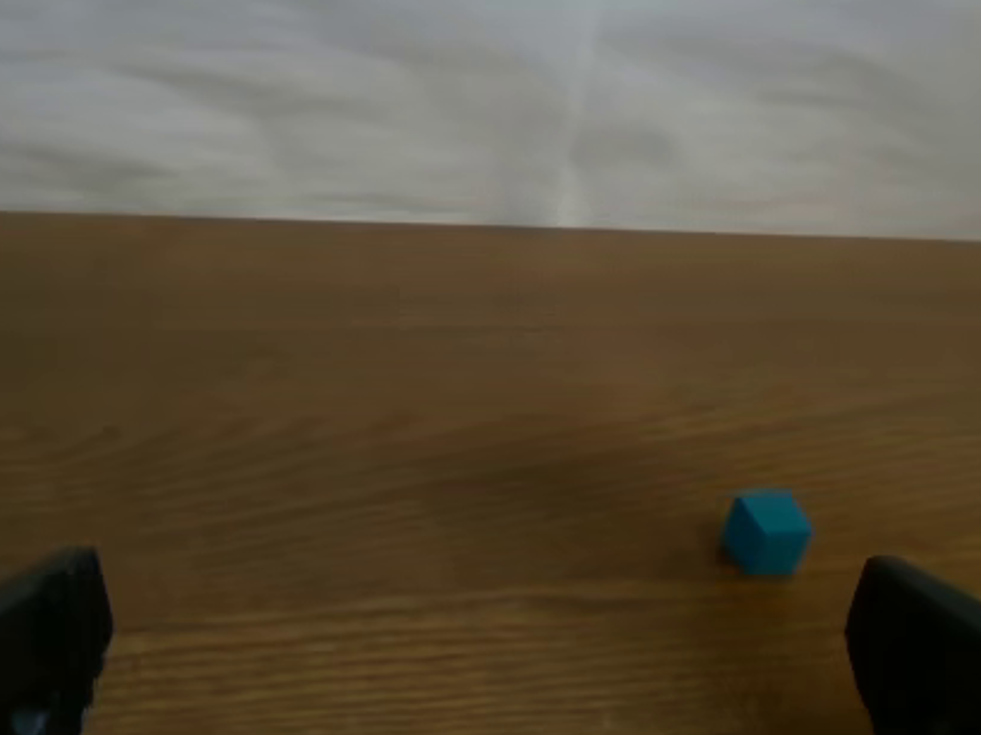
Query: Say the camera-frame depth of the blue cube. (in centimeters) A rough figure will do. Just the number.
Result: 34
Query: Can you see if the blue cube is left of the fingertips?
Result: no
